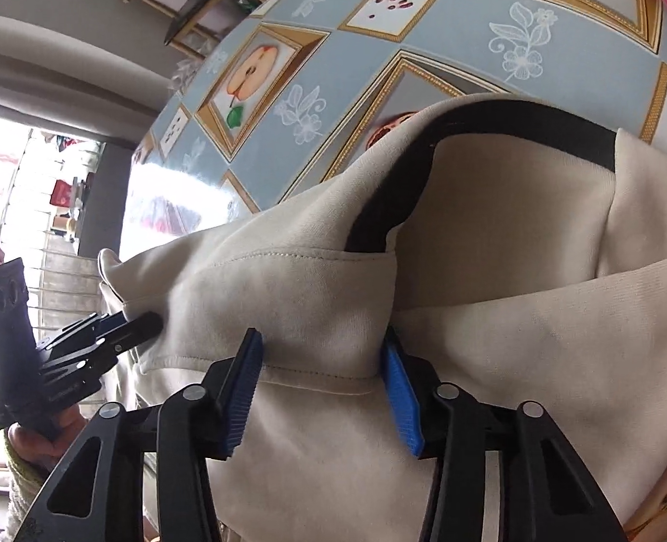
(1) Tell me: the surface at 269,127 or the surface at 156,191, which is nearer the camera?
1) the surface at 156,191
2) the surface at 269,127
Solution: 2) the surface at 269,127
(2) How far apart are the surface at 76,181 and the surface at 269,127 in real space, point to point?
1) 277.5 centimeters
2) 141.2 centimeters
3) 71.8 centimeters
Solution: 2) 141.2 centimeters
(3) What distance is there between the surface at 186,249 and the surface at 123,169?
1) 134.6 centimeters
2) 255.8 centimeters
Solution: 1) 134.6 centimeters
(4) In this image, which is closer: the surface at 539,341 or the surface at 222,192?
1) the surface at 222,192
2) the surface at 539,341
Solution: 2) the surface at 539,341
(5) Between the surface at 156,191 and the surface at 539,341, what's the distance?
1) 16.9 centimeters
2) 37.6 centimeters
3) 25.2 centimeters
4) 11.4 centimeters
Solution: 2) 37.6 centimeters
(6) Could you estimate how far the surface at 123,169 is from the camera?
1) 164.7 centimeters
2) 46.5 centimeters
3) 108.0 centimeters
4) 70.8 centimeters
Solution: 3) 108.0 centimeters
(7) What's the z-distance of the surface at 76,181 from the camera?
1) 52.6 centimeters
2) 170.8 centimeters
3) 94.8 centimeters
Solution: 3) 94.8 centimeters
